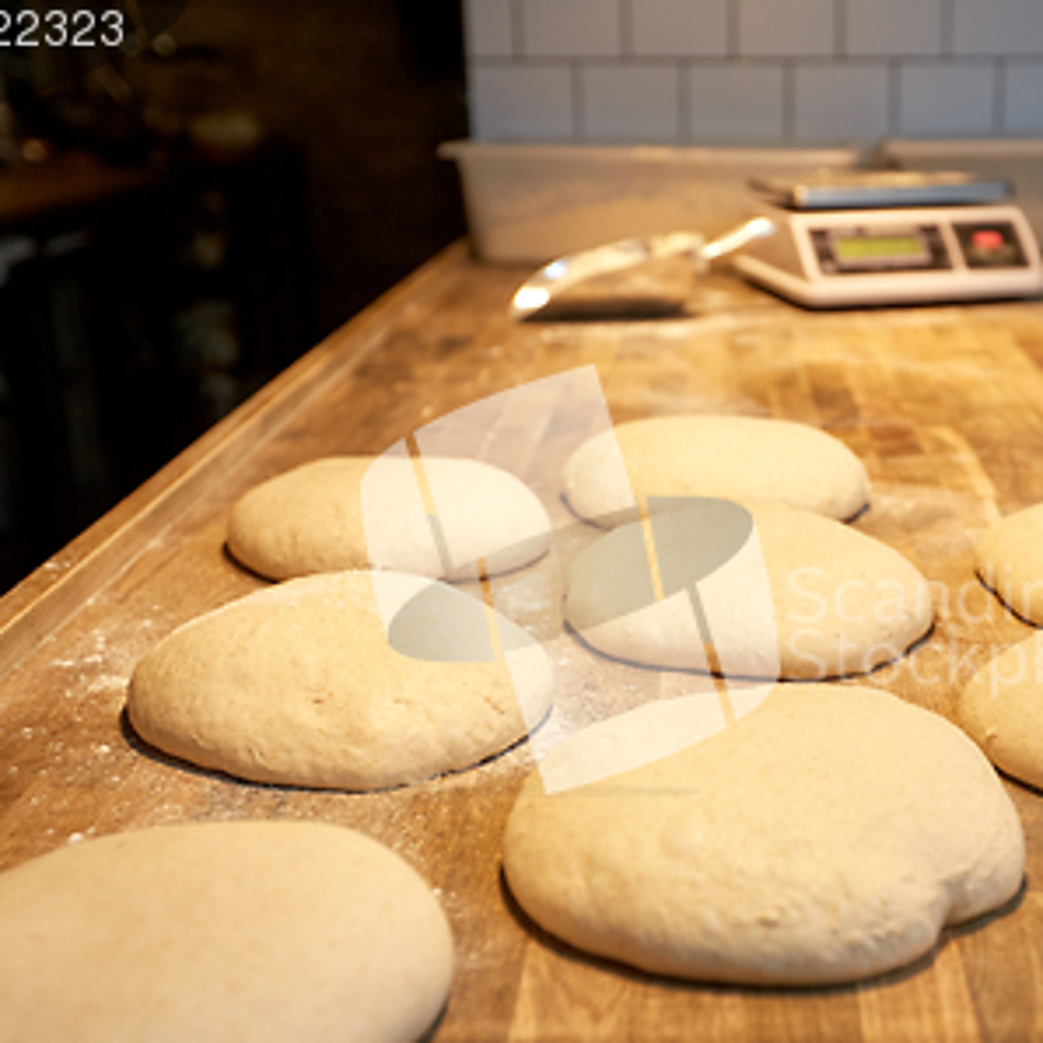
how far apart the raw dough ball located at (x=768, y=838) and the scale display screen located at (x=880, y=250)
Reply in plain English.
That's roughly 809 millimeters.
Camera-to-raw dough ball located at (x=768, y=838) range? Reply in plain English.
Somewhere near 776 millimeters.
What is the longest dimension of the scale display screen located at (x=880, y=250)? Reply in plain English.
I'd say 102 millimeters.
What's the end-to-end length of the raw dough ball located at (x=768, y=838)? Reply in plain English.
It's about 217 millimeters long.
